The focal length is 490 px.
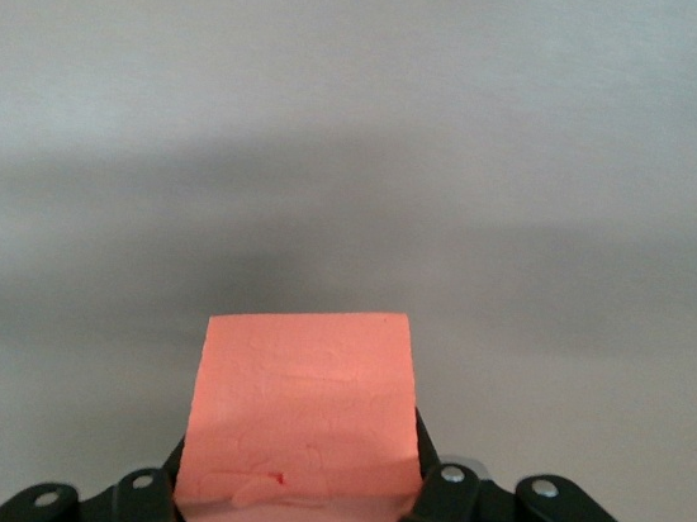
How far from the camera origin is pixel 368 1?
25.9 cm

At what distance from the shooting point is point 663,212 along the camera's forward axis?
0.266 m

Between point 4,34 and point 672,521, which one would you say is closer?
point 4,34

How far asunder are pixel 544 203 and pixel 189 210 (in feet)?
0.704

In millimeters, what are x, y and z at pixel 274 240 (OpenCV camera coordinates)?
(-47, -13, 309)

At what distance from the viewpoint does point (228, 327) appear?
0.151 metres

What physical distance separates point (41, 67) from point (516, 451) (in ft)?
1.281

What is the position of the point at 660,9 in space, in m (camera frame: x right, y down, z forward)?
(0.154, -0.124, 0.238)

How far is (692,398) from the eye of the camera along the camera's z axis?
29.4cm

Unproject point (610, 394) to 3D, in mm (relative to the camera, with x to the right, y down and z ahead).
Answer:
(160, 82, 302)

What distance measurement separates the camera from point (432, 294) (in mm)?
302

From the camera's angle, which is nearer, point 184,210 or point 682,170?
point 682,170

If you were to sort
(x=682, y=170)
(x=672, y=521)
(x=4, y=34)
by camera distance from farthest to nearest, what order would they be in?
(x=672, y=521)
(x=4, y=34)
(x=682, y=170)

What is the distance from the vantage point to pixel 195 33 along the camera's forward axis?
278mm

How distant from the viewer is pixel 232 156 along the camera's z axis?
29.6 centimetres

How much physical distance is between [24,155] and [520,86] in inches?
12.24

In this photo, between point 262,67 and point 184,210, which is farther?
point 184,210

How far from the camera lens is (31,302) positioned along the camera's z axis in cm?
34.9

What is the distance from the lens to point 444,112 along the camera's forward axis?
26.9 cm

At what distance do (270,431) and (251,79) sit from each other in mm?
220

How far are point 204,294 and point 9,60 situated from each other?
0.627 feet

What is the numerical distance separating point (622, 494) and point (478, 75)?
281 millimetres

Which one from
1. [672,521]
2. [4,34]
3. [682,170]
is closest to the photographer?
[682,170]
